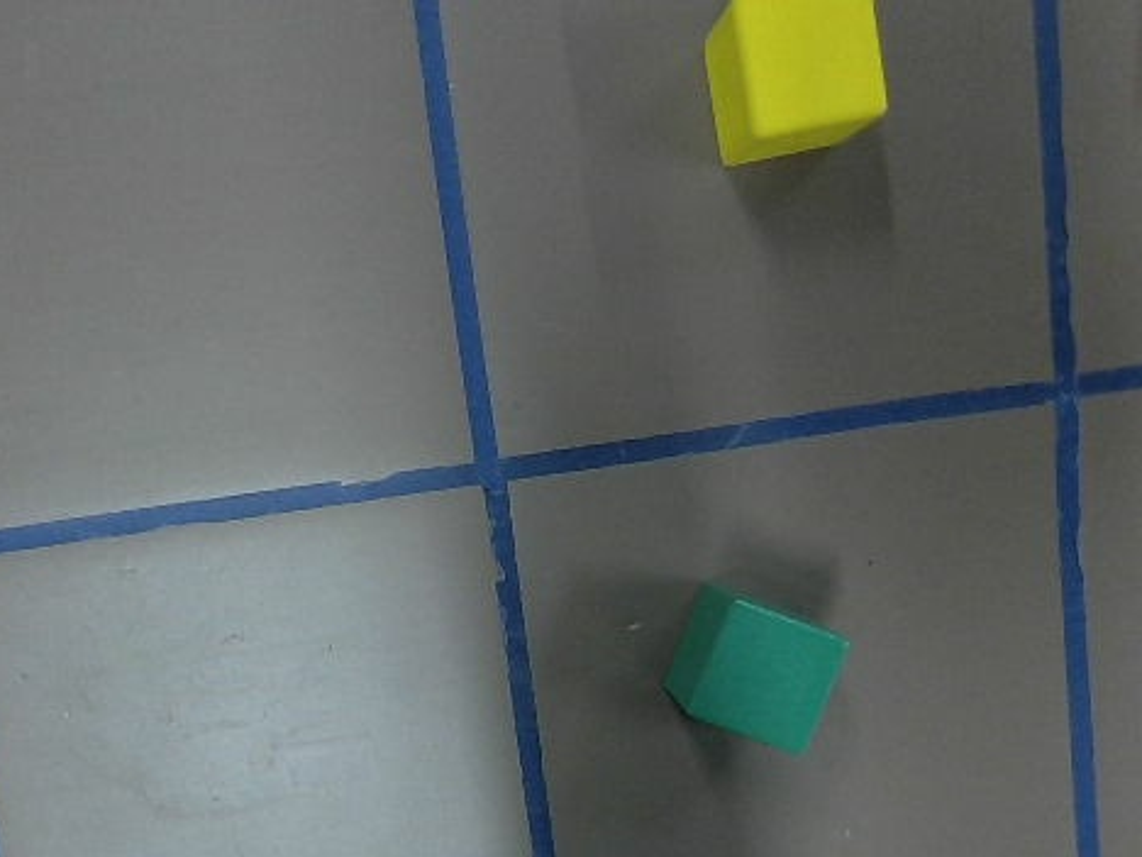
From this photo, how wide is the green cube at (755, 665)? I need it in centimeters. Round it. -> about 7cm
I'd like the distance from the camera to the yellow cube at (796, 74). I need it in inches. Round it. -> about 16in
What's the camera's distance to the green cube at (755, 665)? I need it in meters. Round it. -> about 0.44m
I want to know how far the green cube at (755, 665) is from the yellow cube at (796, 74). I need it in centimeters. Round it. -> about 22cm
